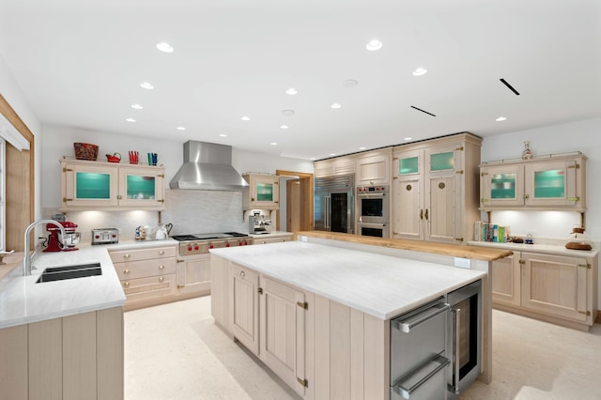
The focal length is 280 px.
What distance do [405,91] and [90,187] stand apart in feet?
13.2

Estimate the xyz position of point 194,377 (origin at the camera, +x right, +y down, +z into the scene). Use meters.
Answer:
(-0.86, 1.46, 2.29)

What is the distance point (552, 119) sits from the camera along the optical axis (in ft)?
11.4

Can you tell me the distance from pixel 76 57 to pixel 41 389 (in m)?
2.06

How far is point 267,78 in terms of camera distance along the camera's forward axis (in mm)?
2303

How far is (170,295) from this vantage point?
13.1 feet

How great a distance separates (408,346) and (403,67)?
1889 millimetres

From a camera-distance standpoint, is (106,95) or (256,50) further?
(106,95)

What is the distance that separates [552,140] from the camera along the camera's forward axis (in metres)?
3.77

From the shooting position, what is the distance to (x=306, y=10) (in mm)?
1495

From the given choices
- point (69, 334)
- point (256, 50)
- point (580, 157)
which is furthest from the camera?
point (580, 157)

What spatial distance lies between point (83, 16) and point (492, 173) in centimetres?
465

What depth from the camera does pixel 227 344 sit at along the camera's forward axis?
9.28ft

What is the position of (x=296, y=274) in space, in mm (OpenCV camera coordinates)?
(-31, 543, 2039)

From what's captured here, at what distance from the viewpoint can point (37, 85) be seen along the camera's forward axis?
8.08 ft

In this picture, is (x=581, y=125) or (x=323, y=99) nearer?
(x=323, y=99)

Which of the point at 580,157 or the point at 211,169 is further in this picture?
the point at 211,169

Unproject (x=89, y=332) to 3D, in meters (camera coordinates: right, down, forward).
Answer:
(-1.16, 0.73, 1.55)

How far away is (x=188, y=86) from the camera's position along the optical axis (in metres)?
2.49

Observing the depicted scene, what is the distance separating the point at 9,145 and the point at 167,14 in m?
2.55

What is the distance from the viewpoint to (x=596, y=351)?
272 cm

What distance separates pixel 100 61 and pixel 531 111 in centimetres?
418

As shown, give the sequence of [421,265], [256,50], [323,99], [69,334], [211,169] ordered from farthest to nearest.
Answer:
[211,169] → [323,99] → [421,265] → [256,50] → [69,334]
